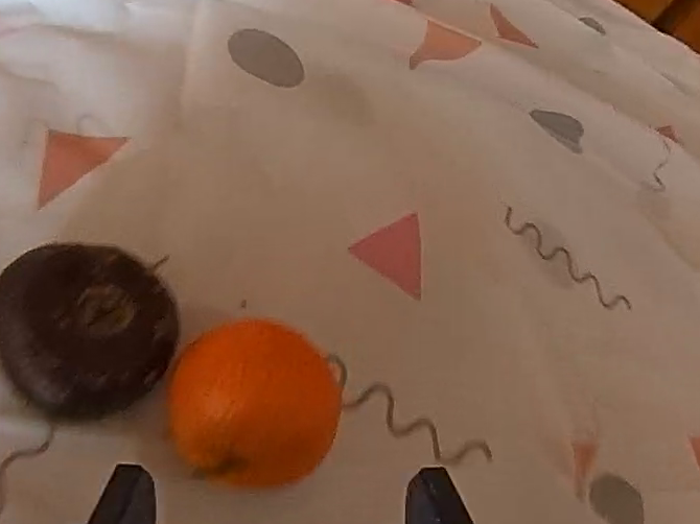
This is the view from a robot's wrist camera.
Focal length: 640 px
Slicing the image top to bottom at a point between the large orange @ x=251, y=394 and the dark round fruit @ x=83, y=317, would the large orange @ x=251, y=394 be in the left or right half?
1) left
2) right

2

Someone meant to say 'the right one' of the large orange @ x=251, y=394 and the dark round fruit @ x=83, y=317, as the camera sees them, but said 'the left one' by mistake. Which did they intend, the large orange @ x=251, y=394 or the dark round fruit @ x=83, y=317?
1) the large orange
2) the dark round fruit

1

